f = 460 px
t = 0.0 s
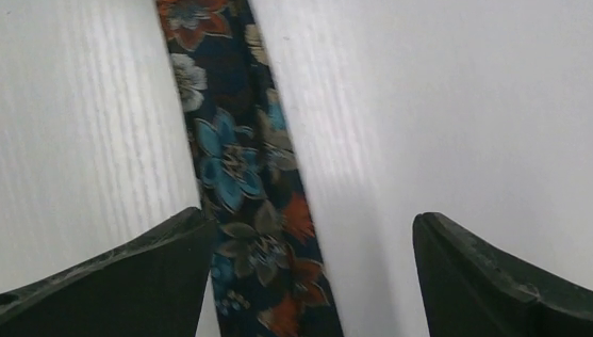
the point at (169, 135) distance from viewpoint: 20.9 cm
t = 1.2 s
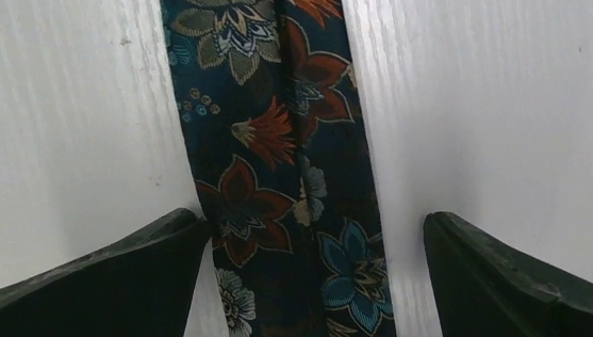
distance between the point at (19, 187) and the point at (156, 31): 6.9 cm
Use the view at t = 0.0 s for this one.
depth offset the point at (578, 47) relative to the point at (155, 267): 11.5 cm
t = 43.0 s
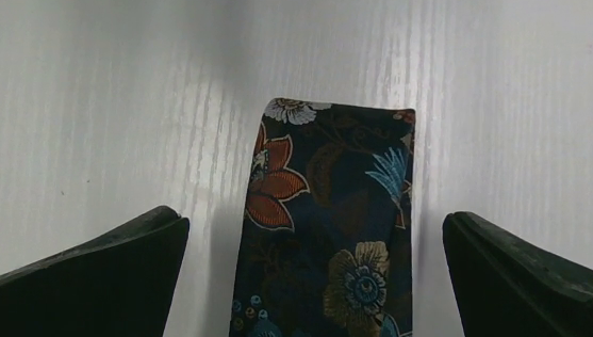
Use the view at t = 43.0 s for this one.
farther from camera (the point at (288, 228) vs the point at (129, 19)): The point at (129, 19)
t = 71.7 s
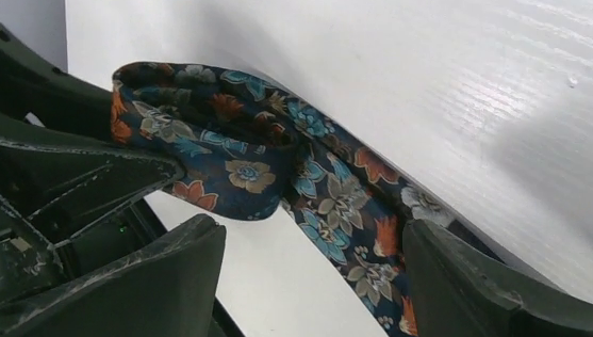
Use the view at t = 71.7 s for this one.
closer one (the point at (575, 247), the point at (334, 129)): The point at (575, 247)
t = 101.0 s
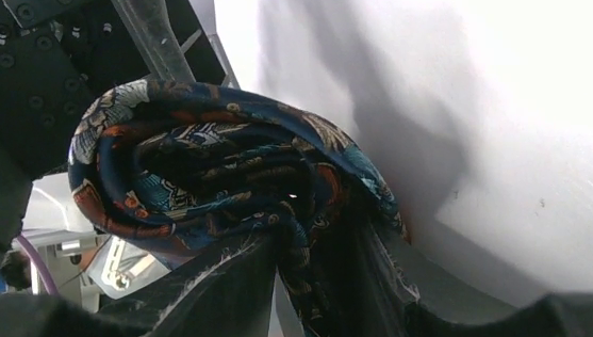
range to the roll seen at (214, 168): 12.7 cm
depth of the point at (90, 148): 11.6 cm
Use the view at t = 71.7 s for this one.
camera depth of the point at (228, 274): 36.2 cm
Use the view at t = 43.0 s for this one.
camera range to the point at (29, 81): 19.2 cm
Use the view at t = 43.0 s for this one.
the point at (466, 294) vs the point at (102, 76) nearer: The point at (466, 294)
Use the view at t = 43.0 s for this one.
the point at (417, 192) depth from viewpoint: 17.1 cm
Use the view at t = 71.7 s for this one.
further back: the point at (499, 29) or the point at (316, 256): The point at (316, 256)
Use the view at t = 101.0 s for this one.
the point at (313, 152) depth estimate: 12.5 cm
